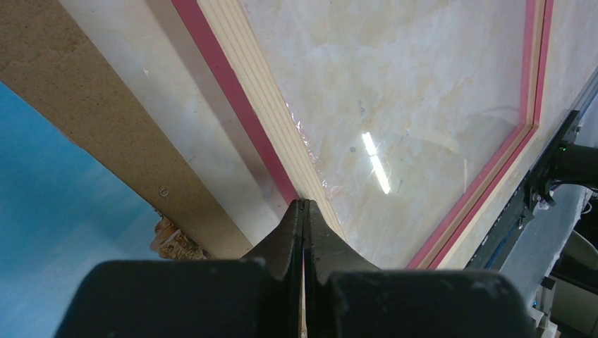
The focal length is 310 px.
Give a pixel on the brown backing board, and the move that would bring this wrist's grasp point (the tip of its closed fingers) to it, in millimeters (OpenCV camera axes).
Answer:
(92, 127), offset (-70, -33, -50)

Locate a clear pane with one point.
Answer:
[395, 105]

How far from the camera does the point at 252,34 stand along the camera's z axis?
0.120 meters

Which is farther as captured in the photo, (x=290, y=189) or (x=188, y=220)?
(x=290, y=189)

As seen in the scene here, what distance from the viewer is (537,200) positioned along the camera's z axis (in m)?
0.492

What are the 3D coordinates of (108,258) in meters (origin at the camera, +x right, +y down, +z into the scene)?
(-0.074, 0.034, 0.114)

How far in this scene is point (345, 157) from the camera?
0.616ft

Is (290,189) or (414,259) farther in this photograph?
(414,259)

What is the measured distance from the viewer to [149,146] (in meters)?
0.112

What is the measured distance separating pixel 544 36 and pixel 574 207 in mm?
689

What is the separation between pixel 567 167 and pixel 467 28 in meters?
0.391

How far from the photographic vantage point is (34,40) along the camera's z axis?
86 millimetres

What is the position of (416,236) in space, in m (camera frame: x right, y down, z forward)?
(0.103, 0.062, 0.279)

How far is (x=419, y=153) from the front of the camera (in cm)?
24.2

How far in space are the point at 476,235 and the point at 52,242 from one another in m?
0.422

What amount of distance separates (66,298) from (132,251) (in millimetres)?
26

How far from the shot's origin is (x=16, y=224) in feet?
0.311

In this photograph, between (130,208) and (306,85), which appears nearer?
(130,208)

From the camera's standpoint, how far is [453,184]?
298 millimetres
